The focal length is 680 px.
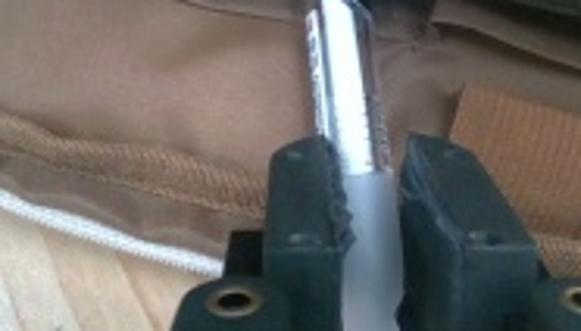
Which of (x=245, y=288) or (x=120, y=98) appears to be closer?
(x=245, y=288)

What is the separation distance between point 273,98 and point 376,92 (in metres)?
0.030

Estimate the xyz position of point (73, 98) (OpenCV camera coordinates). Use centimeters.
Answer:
(-4.0, -1.3, 12.7)

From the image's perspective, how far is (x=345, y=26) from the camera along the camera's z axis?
104 millimetres

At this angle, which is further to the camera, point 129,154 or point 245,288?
point 129,154

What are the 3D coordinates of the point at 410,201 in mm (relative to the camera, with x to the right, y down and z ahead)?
(15, 5, 86)

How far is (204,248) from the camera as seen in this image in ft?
0.388

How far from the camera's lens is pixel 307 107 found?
12.3cm

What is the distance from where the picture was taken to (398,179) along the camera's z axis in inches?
3.78

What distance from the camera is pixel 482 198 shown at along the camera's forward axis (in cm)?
7.9

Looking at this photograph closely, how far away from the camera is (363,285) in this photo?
0.089 metres

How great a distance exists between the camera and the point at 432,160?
0.089 metres

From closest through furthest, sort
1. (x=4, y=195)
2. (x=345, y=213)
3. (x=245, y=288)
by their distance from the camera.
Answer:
(x=245, y=288), (x=345, y=213), (x=4, y=195)

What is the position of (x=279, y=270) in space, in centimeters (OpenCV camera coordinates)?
(-0.1, 1.1, 7.2)

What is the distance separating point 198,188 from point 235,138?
0.44 inches

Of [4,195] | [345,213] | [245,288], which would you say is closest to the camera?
[245,288]

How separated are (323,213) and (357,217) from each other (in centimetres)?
1.5

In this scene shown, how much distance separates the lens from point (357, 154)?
95 millimetres

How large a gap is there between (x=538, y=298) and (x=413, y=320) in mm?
21

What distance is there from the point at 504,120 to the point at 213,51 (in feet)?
0.180

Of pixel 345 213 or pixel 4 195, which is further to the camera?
pixel 4 195

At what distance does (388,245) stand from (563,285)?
0.087 ft

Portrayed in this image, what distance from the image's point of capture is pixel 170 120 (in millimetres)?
125
